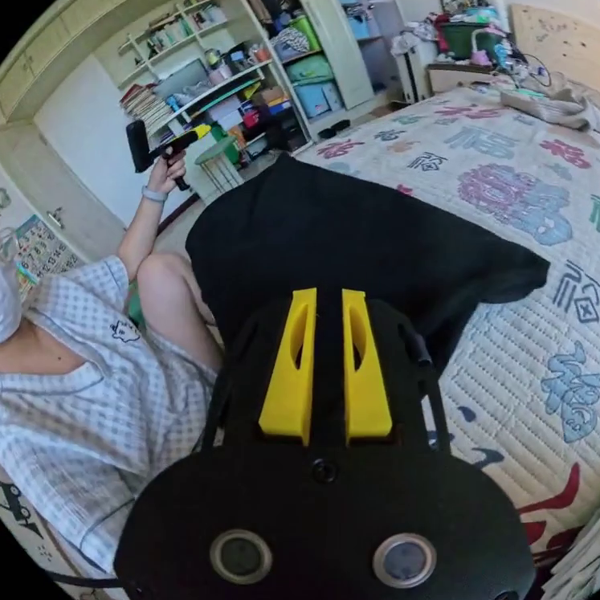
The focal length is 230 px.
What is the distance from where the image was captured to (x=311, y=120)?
182.2 cm

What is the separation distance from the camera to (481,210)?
224 millimetres

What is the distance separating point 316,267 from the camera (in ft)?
0.99

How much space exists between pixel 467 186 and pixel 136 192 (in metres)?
2.80

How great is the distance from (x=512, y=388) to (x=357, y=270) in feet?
0.70

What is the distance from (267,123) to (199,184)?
85.4cm

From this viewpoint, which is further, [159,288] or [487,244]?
[159,288]

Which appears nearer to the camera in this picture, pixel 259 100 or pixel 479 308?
pixel 479 308

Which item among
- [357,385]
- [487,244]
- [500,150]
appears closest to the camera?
[357,385]

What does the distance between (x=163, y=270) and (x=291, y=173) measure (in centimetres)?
38.2

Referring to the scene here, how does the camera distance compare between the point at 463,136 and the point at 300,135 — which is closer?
the point at 463,136

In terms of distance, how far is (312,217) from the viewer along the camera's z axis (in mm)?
361

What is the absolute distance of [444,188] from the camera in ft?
0.89

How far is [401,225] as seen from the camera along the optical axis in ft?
0.89

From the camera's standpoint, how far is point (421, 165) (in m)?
0.32

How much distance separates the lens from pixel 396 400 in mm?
62

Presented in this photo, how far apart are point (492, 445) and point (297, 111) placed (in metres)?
2.30

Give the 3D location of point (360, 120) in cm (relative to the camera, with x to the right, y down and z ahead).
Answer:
(53.5, -175.6, 175.4)

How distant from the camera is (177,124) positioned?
138.7 cm

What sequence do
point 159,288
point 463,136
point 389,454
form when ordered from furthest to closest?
point 159,288
point 463,136
point 389,454

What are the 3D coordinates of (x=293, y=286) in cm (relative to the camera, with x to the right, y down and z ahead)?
(-0.9, -1.9, 30.4)

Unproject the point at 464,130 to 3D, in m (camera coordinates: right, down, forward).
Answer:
(0.360, -0.390, 0.336)

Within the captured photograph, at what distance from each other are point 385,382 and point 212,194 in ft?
7.34
